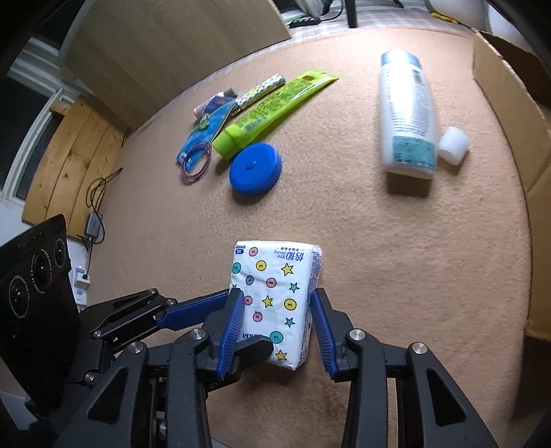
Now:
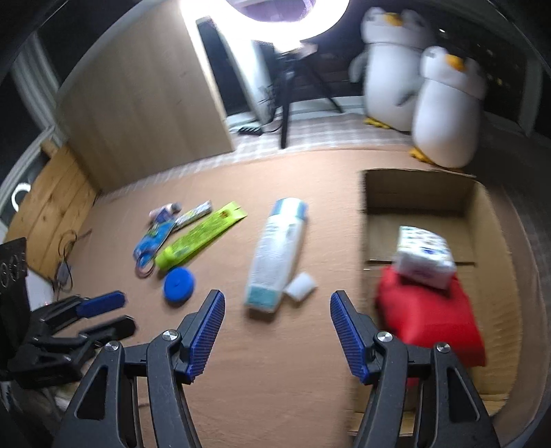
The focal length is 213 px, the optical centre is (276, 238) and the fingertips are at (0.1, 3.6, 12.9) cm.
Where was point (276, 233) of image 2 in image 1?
[400, 78]
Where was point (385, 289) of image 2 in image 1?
out of view
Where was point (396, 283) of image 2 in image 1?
out of view
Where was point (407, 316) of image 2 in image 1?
out of view
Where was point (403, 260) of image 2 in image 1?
out of view
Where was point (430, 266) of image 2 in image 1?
out of view
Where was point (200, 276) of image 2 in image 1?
[289, 150]
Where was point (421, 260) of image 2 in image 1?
out of view
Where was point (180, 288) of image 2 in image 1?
[258, 170]
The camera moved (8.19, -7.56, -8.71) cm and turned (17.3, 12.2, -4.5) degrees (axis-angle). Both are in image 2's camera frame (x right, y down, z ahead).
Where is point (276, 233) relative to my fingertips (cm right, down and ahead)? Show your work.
In image 1: (400, 78)
Lens distortion: too large to triangulate
Depth by eye: about 25.4 cm
Right of the camera = (x - centre x) * depth / focal length = (276 - 276) * 25.4 / 213 = 0.0 cm
Down from the camera = (y - centre y) * depth / focal length = (233 - 238) * 25.4 / 213 = -0.6 cm
From the fingertips = (right, down, depth) - fingertips = (0.0, -0.6, 25.4) - (0.1, 3.6, 12.9) = (-0.1, -4.2, 12.5) cm
Between the fingers? no
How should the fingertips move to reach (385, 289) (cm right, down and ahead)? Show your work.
In image 1: out of view, so can't triangulate
Depth by eye: about 17.1 cm
Right of the camera: about 9.9 cm
Down from the camera: about 4.6 cm
From the fingertips = (right, down, depth) - fingertips = (9.9, 4.6, 17.1) - (0.1, 3.6, 12.9) = (9.8, 1.0, 4.2) cm
Between the fingers? no
